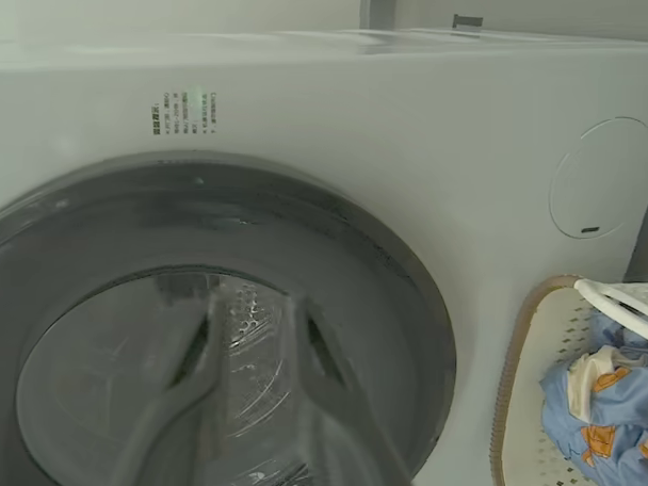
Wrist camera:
Operator: I want the depth gap: how far behind the surface at column 626, row 313 is the surface at column 457, row 212?
Robot: 6.5 centimetres.
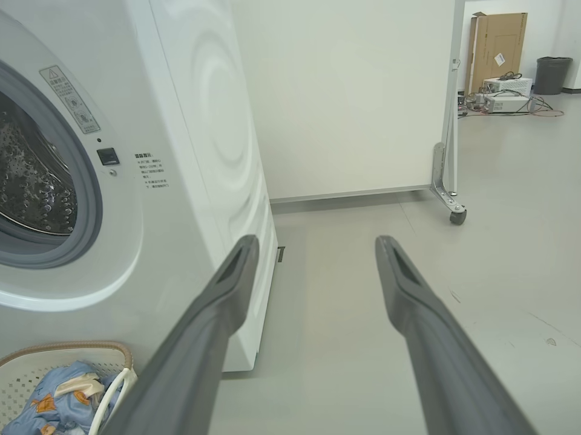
Operator: I want the depth gap: how far behind the surface at column 88, row 208 is the surface at column 571, row 96?
Robot: 171.7 centimetres.
